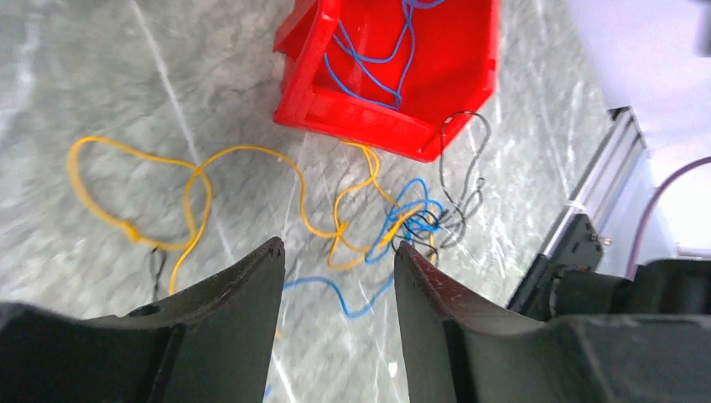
**Which one is deeper in the image, the desk @ (101, 68) or point (514, 246)?**
Point (514, 246).

**what depth is point (391, 26) at
A rough figure will do. Say it as you would aloud.**
Twenty-eight centimetres.

**Is point (65, 206) farther from the camera than point (386, 259)?**
No.

**In this picture, how far from the camera is the red bin @ (377, 117)? A rough figure will do. Say it as you would aloud.**
Twenty-two centimetres.

**What's the distance to point (72, 290) from the camera position? A rough figure will do. Say it as you would aloud.**
Eighteen centimetres.

**I'd like the distance from the camera to point (320, 131). A rough figure will do. Say it as you would aloud.**
Twenty-one centimetres.

